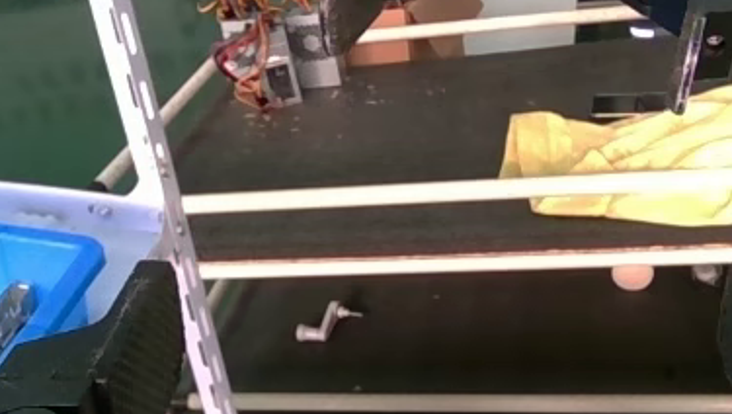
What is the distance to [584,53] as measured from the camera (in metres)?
1.632

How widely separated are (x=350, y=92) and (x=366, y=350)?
495 mm

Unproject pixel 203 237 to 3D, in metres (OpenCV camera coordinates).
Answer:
(-0.235, 0.045, 1.251)

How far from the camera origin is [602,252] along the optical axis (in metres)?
1.111

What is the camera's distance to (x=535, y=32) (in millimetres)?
1739

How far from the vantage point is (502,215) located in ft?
3.793

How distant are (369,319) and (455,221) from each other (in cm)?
49.7

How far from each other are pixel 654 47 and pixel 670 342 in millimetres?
569

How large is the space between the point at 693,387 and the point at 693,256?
348 millimetres

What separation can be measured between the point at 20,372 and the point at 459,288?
1552 mm

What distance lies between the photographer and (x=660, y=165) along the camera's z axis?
1.119 metres

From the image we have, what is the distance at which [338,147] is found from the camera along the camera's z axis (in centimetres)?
142.4

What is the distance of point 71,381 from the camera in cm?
12.0

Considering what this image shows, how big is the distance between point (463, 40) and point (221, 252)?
2.517 feet

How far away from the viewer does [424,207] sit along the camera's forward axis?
1186 mm

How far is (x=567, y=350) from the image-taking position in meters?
1.455

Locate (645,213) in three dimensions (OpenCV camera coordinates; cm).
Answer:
(37.1, 1.0, 111.2)

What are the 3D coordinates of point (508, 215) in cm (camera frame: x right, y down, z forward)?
(19.5, 1.3, 115.5)
